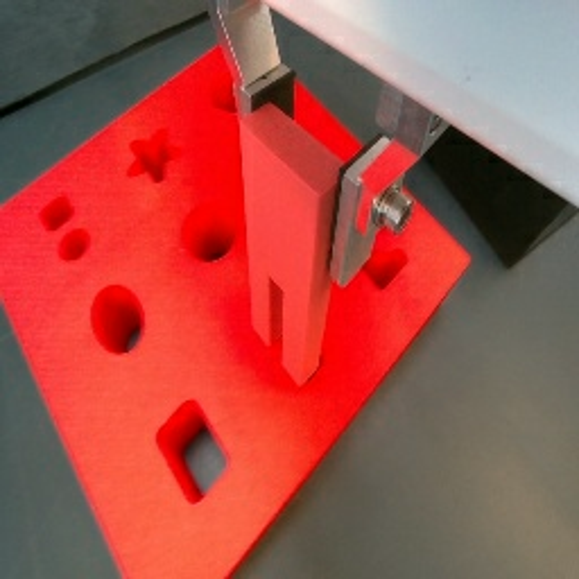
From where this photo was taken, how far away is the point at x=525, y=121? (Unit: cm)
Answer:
approximately 6.1cm
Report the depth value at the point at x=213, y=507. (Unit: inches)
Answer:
approximately 6.8in
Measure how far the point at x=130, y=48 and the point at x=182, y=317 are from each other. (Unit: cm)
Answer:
approximately 26.4cm
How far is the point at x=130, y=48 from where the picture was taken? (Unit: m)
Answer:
approximately 0.356m
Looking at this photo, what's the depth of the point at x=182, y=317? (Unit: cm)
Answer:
approximately 20.7cm
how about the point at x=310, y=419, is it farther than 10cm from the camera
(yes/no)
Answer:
yes
